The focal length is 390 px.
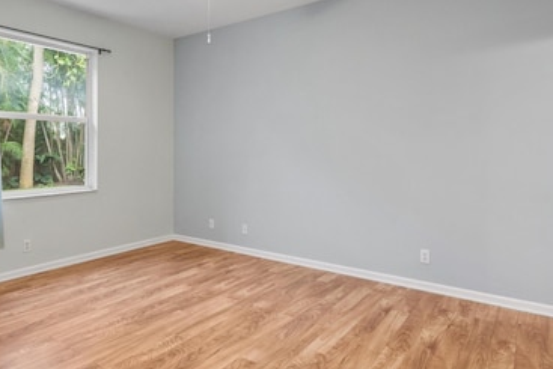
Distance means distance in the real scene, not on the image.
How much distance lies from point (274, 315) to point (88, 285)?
5.89ft

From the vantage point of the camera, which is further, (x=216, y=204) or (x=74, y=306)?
(x=216, y=204)

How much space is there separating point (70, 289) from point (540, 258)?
3.87 meters

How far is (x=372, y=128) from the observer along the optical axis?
397cm

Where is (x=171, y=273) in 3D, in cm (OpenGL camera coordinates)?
(-111, -90, -403)

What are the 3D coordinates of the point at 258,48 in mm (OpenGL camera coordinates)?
(-238, 1633, -4598)

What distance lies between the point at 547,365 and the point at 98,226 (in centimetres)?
416

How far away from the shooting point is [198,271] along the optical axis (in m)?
4.11

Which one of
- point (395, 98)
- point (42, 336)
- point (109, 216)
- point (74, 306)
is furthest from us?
point (109, 216)

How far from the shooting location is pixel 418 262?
384 centimetres

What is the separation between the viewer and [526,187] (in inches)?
132

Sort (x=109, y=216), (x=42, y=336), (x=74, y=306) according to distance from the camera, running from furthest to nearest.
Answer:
1. (x=109, y=216)
2. (x=74, y=306)
3. (x=42, y=336)

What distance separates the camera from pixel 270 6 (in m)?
4.22

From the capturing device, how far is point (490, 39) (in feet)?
11.1

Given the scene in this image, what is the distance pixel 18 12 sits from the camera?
3485mm

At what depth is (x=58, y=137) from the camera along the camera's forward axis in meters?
4.14

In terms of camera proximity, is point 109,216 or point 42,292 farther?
point 109,216

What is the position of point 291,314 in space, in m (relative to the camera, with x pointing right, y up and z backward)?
(0.09, -0.98, -3.17)

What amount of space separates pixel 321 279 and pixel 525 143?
2.07 meters

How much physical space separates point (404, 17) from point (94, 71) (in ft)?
11.1

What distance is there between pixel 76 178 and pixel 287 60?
9.22 feet

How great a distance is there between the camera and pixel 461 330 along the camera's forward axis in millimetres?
3028

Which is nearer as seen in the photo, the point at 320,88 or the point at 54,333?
the point at 54,333
